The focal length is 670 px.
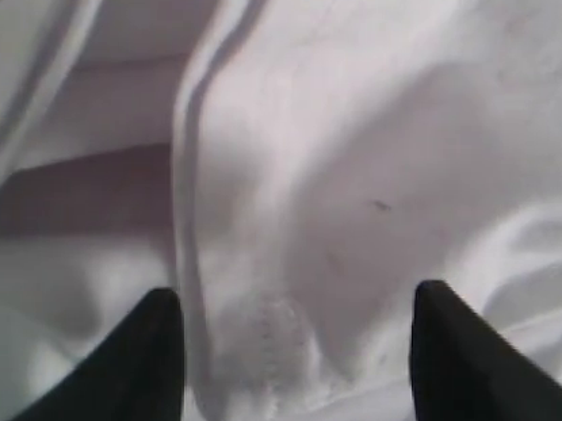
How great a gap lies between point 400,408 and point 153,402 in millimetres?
101

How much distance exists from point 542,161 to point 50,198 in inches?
4.54

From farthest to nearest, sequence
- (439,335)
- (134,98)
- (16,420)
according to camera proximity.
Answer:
1. (134,98)
2. (439,335)
3. (16,420)

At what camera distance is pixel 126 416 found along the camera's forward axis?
81mm

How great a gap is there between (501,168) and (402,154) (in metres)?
0.02

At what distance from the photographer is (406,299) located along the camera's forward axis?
0.502 ft

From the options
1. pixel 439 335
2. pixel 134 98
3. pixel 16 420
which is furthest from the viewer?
pixel 134 98

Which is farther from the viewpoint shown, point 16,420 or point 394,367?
point 394,367

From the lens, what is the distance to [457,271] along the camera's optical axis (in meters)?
0.15

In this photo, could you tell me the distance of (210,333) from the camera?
148 millimetres

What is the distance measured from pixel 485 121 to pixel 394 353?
0.06 metres

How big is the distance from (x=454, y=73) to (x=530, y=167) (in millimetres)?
29

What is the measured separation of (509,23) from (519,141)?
0.03m

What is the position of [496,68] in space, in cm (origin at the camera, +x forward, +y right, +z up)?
(16.2, 5.3, 3.5)

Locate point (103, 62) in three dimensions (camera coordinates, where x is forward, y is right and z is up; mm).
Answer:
(145, -39, 32)

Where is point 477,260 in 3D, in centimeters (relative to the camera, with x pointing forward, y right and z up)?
(15.4, 4.5, -1.1)

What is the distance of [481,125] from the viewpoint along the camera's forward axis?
0.16 meters

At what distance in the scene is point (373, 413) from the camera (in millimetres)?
175

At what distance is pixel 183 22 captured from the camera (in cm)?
14.3

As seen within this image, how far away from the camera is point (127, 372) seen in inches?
3.50

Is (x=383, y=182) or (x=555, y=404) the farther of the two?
(x=383, y=182)

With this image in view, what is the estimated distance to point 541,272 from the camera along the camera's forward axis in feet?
0.54

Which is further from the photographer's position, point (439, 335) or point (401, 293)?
point (401, 293)
